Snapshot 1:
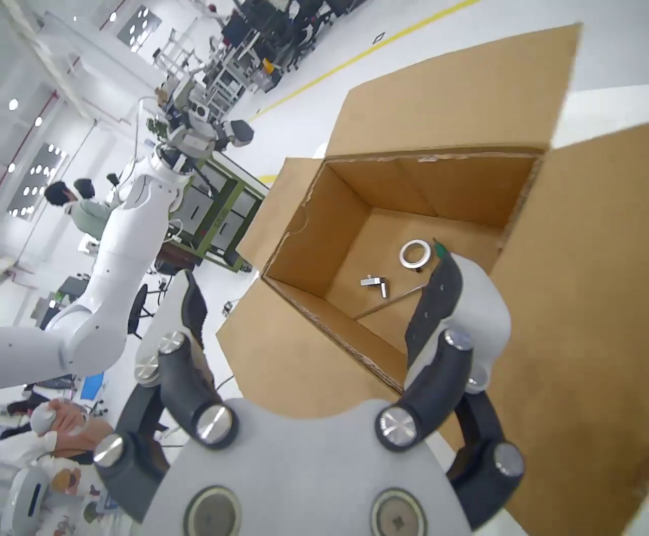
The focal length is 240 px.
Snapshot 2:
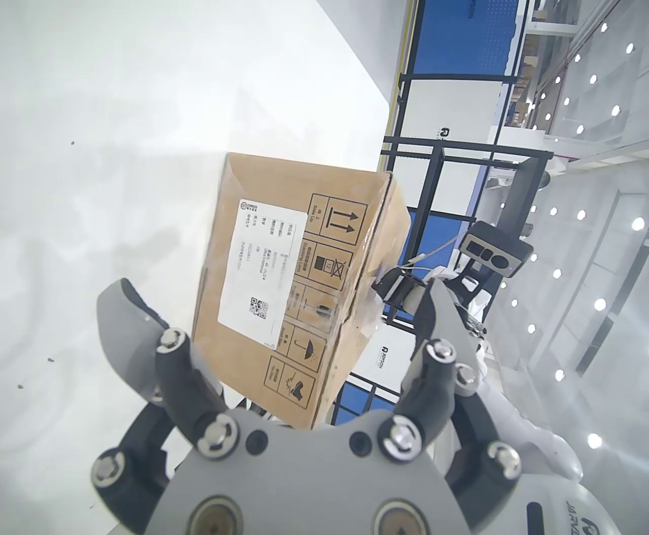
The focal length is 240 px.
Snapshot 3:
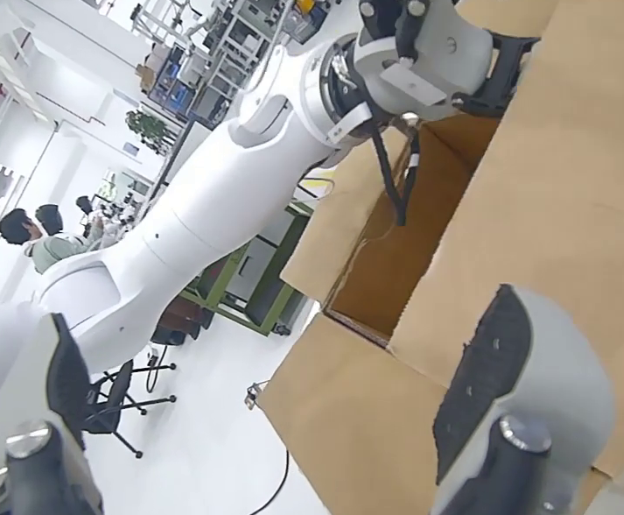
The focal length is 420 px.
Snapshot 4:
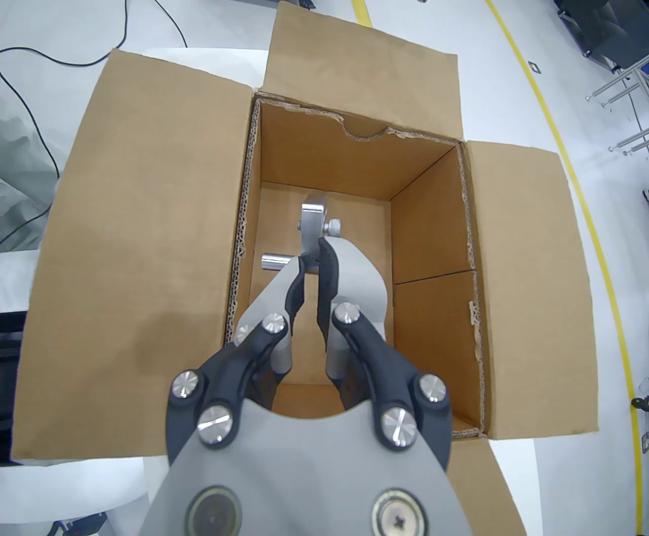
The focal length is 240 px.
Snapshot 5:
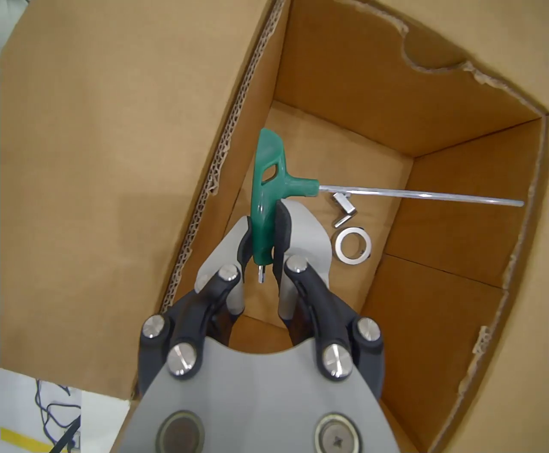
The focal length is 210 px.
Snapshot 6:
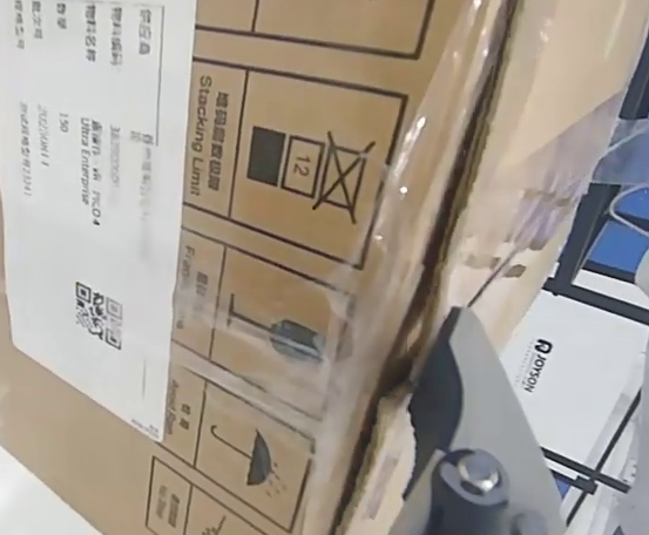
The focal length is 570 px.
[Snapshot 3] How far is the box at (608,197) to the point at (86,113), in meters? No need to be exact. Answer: 6.5 metres
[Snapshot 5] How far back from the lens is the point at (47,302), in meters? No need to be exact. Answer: 0.1 metres
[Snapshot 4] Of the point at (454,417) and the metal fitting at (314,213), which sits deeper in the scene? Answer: the point at (454,417)
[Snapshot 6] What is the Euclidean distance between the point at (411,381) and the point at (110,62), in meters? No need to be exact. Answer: 0.1 metres
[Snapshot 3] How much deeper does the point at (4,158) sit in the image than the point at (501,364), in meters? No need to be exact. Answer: 5.3 metres
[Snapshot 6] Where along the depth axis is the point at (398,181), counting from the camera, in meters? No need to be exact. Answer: 0.1 metres
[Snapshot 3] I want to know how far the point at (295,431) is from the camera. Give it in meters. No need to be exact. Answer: 0.4 metres
